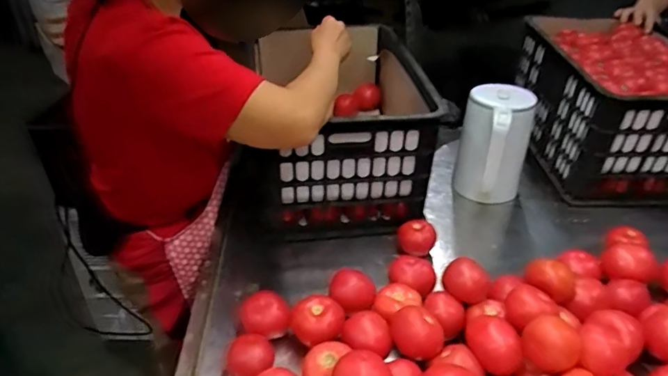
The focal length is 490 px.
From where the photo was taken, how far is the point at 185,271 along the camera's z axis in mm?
927

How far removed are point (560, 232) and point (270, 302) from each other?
0.668 meters

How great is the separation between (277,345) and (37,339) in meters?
1.422

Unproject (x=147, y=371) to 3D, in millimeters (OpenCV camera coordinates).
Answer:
(-635, 625, 1656)

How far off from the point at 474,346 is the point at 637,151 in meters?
0.616

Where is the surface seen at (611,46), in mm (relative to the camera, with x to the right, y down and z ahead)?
(655, -334, 1146)

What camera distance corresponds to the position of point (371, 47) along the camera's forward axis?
1.211 m

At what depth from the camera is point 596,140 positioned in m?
0.958

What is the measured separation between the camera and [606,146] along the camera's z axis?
960 millimetres

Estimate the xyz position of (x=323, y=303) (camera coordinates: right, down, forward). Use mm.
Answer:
(-16, 168, 702)

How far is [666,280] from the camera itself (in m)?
0.776

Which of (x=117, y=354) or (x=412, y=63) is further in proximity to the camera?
(x=117, y=354)

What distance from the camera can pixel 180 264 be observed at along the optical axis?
91.7cm

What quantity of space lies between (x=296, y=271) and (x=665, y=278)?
2.052ft

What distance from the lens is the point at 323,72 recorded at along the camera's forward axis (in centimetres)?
78.7

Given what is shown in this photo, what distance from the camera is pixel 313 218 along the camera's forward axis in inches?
36.11

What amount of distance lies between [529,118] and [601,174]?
8.22 inches

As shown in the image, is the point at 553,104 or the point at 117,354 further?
the point at 117,354

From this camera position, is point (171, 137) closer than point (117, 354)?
Yes

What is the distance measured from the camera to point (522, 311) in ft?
2.096

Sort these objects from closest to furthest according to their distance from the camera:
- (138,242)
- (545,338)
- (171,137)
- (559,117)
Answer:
(545,338), (171,137), (138,242), (559,117)

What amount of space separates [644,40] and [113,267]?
1.320 meters

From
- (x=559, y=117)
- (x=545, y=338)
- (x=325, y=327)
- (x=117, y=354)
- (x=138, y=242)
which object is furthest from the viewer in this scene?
(x=117, y=354)
